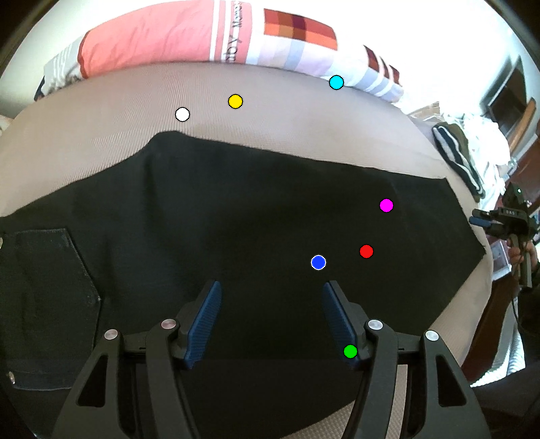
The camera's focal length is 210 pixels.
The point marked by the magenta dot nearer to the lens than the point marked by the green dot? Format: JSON {"value": false}
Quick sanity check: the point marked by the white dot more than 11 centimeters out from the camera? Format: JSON {"value": true}
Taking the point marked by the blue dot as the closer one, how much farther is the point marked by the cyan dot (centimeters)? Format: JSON {"value_cm": 25.7}
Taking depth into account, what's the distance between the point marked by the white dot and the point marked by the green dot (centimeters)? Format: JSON {"value_cm": 27.2}
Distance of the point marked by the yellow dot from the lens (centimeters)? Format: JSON {"value_cm": 24.9}
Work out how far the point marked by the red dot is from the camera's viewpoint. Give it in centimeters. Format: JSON {"value_cm": 18.1}
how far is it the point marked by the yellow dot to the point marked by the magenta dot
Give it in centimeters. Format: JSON {"value_cm": 24.2}
